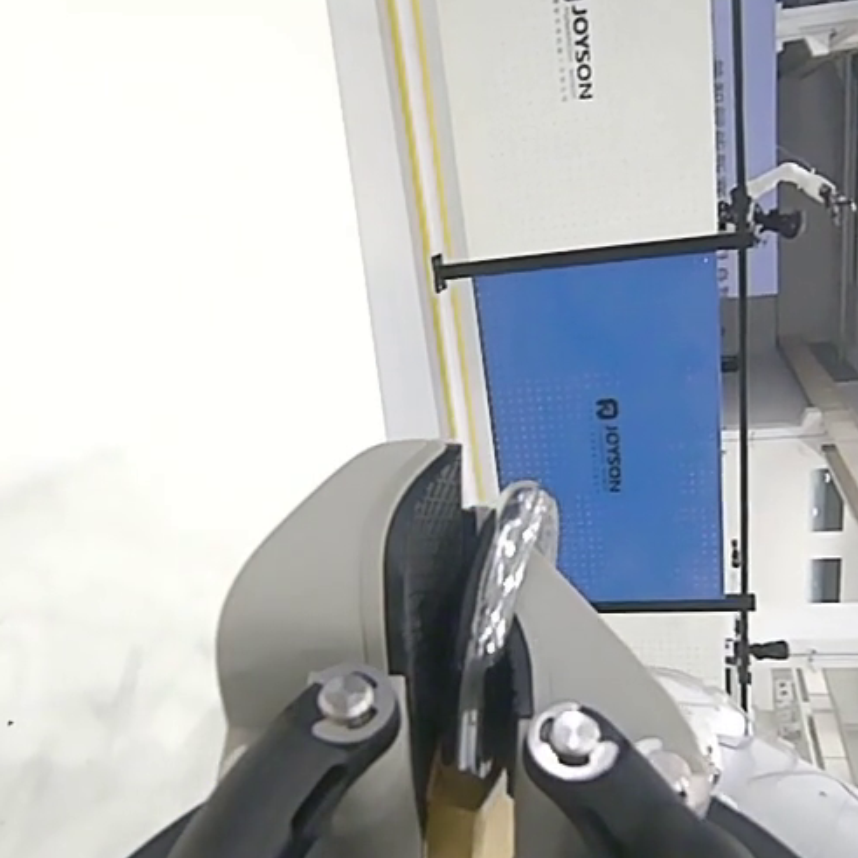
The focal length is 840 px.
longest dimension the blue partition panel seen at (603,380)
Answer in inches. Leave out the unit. 53.6
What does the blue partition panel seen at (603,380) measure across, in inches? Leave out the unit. 35.3
